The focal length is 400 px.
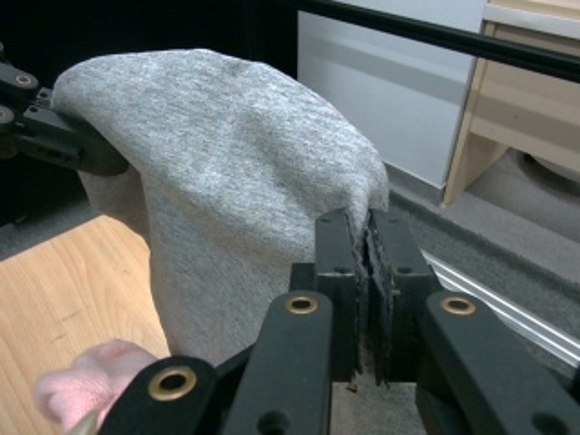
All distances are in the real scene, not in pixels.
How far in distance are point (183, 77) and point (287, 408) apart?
4.62 inches

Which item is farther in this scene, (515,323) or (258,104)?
(515,323)

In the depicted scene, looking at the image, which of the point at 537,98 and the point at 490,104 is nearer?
the point at 537,98

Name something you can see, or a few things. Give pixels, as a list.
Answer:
- pink hat [93,376]

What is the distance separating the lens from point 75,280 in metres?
0.50

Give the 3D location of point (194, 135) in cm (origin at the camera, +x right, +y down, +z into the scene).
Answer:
(-3.2, -2.8, 13.7)

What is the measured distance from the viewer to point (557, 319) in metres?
1.06

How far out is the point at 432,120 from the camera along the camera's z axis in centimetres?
133.0

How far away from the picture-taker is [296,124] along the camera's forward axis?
4.89 inches

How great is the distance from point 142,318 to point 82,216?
49.41 inches

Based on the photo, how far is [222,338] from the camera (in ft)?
0.60

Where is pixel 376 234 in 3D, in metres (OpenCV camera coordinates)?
(0.021, 0.004, 0.096)

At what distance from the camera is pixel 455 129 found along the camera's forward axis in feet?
4.21

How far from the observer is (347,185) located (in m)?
0.11

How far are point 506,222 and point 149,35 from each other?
1356mm

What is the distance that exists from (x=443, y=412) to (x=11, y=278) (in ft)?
1.91

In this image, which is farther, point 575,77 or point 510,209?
point 510,209

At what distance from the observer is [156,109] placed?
14.7 centimetres
